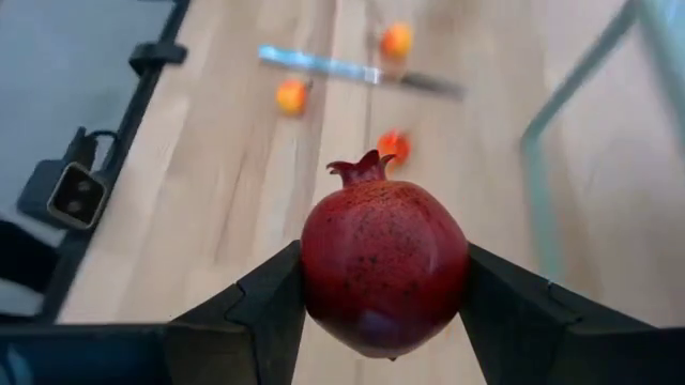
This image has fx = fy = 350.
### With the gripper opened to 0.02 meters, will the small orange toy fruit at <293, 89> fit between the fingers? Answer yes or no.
No

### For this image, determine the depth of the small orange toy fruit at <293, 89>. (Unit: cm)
34 centimeters

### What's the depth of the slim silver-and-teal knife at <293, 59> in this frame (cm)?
38 centimeters

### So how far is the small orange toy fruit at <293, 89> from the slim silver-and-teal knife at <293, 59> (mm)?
62 millimeters

